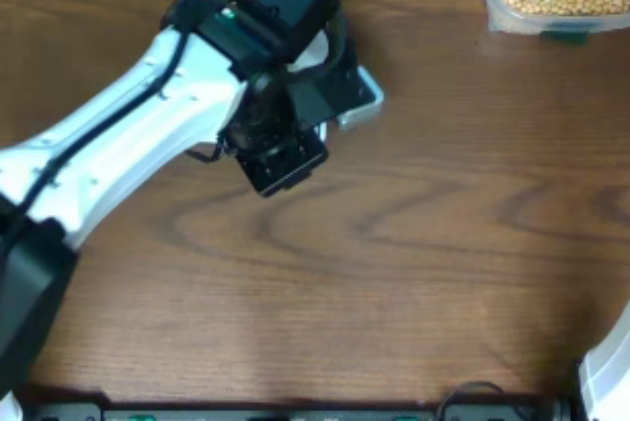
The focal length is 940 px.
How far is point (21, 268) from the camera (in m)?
0.44
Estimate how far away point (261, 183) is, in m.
0.74
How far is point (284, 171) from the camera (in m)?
0.74
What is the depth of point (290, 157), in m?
0.74
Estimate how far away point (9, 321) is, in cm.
44.2
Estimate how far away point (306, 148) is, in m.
0.74
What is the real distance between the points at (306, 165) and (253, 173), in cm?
4.4
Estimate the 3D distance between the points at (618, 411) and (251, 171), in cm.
31.0
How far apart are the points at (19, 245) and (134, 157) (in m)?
0.09
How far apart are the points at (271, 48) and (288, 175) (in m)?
0.17
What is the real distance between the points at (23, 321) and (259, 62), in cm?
22.8
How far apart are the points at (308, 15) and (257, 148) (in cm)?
11.7
